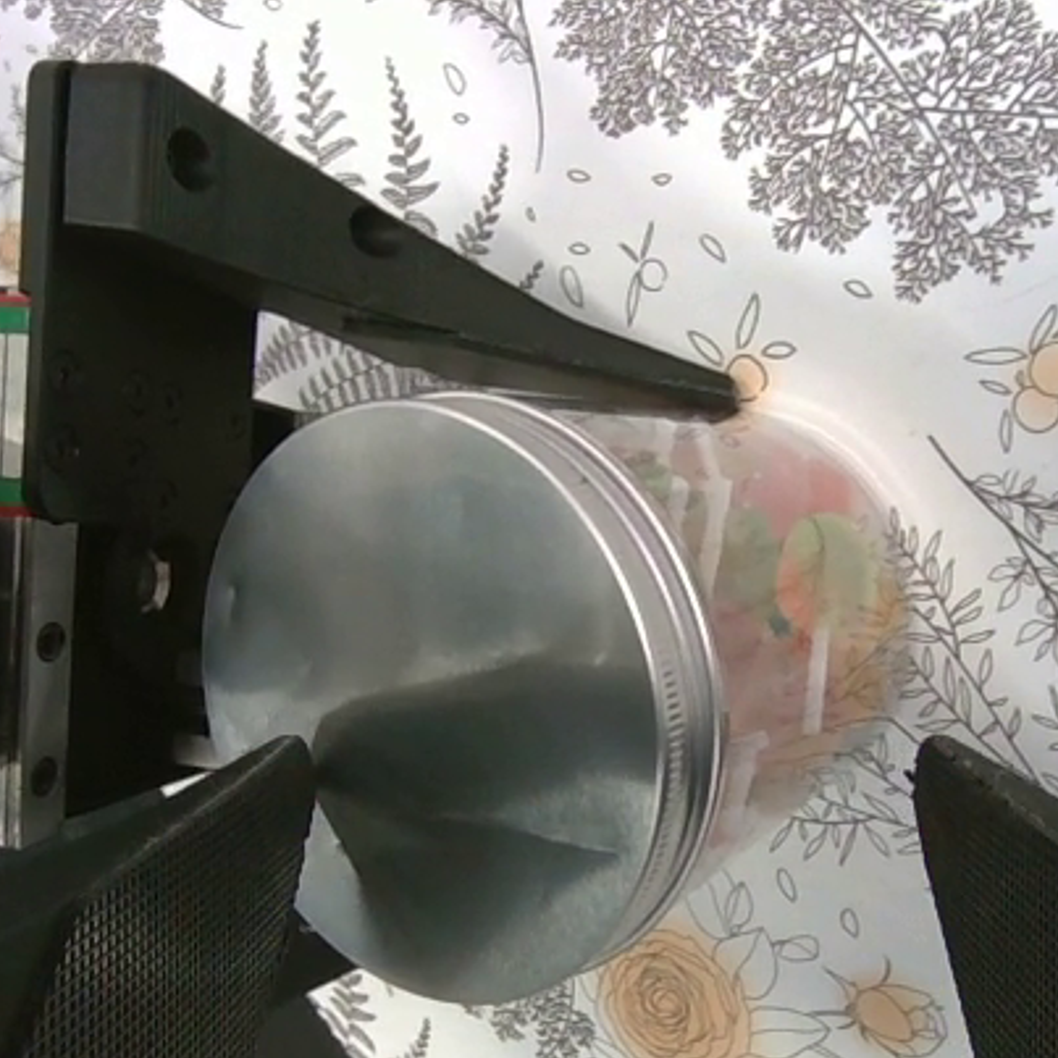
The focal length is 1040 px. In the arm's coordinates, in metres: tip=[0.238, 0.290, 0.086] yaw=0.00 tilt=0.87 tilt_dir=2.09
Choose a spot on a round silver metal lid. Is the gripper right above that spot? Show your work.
Round silver metal lid: pixel (452, 602)
Going straight down, the gripper lands at: (616, 761)
Error right in the image ≈ -0.011 m
Error up in the image ≈ 0.025 m
Image right, in the arm's axes = (cos(yaw), sin(yaw)) = (cos(0.00), sin(0.00)) = (1.000, 0.000)
Image up, in the arm's axes = (-sin(yaw), cos(yaw)) = (0.000, 1.000)
Move = error right × image right + error up × image up = -0.011 × (1.000, 0.000) + 0.025 × (0.000, 1.000) = (-0.011, 0.025) m
Goal = tip + move = (0.238, 0.290) + (-0.011, 0.025) = (0.227, 0.315) m
Distance to move = √((-0.011)² + 0.025²) = 0.027 m
Lined up (within 0.02 m)? 0.027 ≥ 0.02, so no
